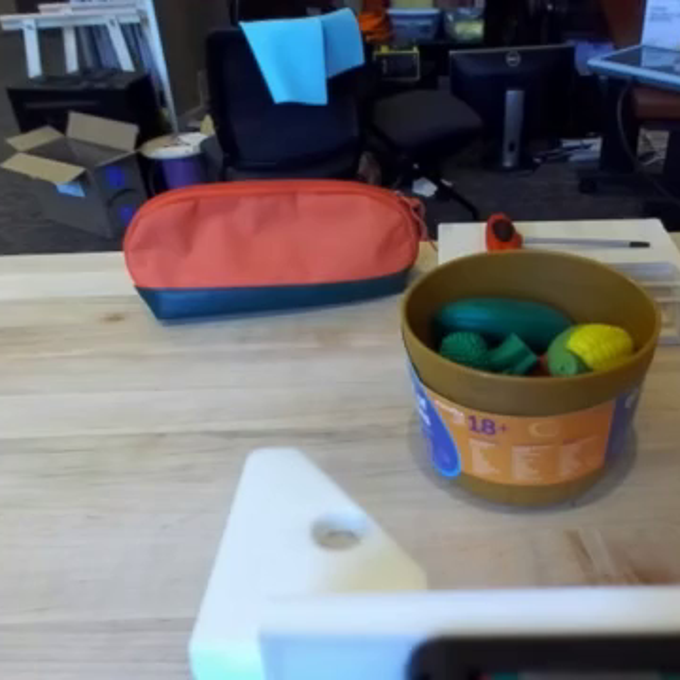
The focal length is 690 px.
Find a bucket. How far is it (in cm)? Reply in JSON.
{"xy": [526, 433], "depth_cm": 34.5}
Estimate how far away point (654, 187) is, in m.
1.615
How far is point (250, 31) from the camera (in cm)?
169.6
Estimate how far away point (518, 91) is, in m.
3.024
